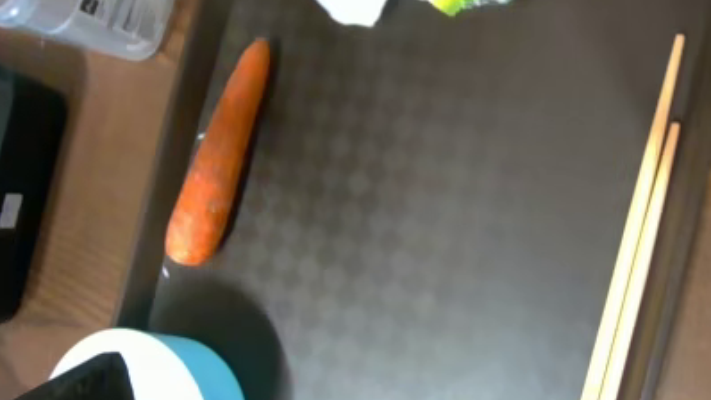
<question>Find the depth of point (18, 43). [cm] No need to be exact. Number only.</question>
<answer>46</answer>
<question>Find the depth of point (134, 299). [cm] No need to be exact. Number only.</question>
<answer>38</answer>
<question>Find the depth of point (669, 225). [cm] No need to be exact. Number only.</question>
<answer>25</answer>
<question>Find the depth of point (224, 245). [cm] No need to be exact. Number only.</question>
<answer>36</answer>
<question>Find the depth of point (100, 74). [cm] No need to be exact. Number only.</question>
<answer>42</answer>
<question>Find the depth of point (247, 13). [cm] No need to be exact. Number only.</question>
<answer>37</answer>
